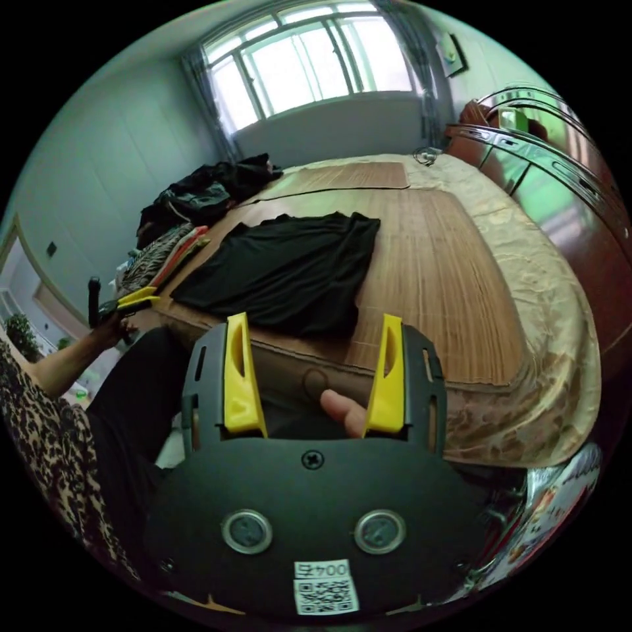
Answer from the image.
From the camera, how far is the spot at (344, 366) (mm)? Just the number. 250
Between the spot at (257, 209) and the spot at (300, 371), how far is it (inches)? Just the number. 33.3
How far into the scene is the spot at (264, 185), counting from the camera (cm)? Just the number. 108.8
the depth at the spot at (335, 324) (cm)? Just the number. 28.5
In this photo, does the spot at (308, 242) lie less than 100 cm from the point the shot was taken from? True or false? true
